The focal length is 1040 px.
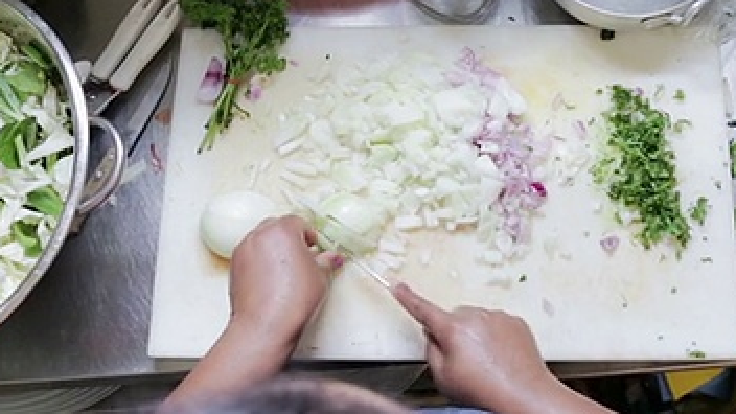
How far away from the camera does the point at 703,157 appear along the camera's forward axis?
104 centimetres

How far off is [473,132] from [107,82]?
387 mm

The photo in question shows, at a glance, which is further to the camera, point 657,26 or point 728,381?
point 728,381

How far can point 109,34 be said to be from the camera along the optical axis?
116 cm

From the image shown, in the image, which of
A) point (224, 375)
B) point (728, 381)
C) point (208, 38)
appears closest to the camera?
point (224, 375)

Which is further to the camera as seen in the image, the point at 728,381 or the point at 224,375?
the point at 728,381

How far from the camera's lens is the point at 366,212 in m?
1.03

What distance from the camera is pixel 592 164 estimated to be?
41.2 inches

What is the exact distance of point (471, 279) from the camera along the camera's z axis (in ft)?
3.38

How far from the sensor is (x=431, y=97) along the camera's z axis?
1070mm

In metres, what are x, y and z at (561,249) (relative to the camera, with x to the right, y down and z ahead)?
(0.19, 0.04, 1.03)

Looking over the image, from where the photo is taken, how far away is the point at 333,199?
104 cm

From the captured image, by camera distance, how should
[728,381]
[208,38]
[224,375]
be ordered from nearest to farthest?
1. [224,375]
2. [208,38]
3. [728,381]

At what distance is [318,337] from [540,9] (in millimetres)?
431

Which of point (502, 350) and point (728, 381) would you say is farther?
point (728, 381)

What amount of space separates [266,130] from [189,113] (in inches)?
3.3

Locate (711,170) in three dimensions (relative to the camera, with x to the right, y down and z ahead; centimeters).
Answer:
(35, -4, 104)

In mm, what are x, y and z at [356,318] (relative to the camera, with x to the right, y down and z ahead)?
(-11, 109, 1026)

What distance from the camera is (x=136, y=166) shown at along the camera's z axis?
3.68ft

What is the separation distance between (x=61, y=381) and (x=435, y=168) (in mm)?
428

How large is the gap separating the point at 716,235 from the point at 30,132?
2.20ft

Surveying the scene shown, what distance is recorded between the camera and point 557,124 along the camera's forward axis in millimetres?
1068
